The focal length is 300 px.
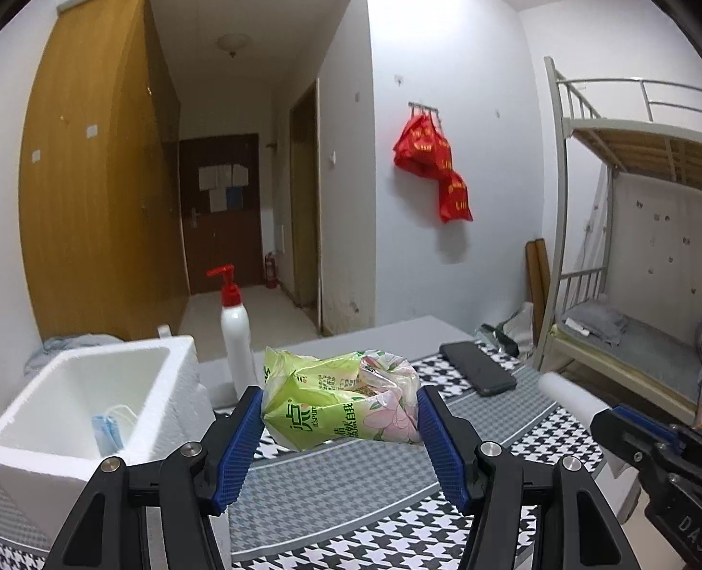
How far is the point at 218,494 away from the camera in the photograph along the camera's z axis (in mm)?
57

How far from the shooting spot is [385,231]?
147.1 centimetres

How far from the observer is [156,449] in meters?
0.112

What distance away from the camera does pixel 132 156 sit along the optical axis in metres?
1.278

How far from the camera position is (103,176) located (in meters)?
0.922

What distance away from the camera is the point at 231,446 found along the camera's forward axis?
0.075 m

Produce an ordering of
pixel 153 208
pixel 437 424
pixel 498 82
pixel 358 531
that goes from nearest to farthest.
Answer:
pixel 437 424 → pixel 358 531 → pixel 498 82 → pixel 153 208

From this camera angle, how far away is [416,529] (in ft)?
0.656

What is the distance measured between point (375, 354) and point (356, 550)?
8.08 inches

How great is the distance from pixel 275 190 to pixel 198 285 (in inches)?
62.51

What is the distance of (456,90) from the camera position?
1.451 m

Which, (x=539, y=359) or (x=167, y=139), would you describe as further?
(x=167, y=139)

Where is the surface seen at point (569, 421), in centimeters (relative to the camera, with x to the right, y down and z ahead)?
(32.7, 19.0, 31.4)

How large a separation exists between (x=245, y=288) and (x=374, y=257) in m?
2.717

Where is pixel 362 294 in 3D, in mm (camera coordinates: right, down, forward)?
(66, 55, 1681)

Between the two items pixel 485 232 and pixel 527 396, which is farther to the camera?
pixel 485 232

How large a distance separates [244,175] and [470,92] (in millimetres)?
2924

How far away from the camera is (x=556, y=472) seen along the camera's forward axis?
0.190ft

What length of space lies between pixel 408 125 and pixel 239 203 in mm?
2822

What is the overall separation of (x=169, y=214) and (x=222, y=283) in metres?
1.364

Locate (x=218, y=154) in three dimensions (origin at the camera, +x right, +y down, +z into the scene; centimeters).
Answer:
(-167.0, -172.2, 327.5)

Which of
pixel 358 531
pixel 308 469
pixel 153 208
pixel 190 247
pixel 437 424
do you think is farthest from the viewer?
pixel 190 247

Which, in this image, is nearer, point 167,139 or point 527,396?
point 527,396
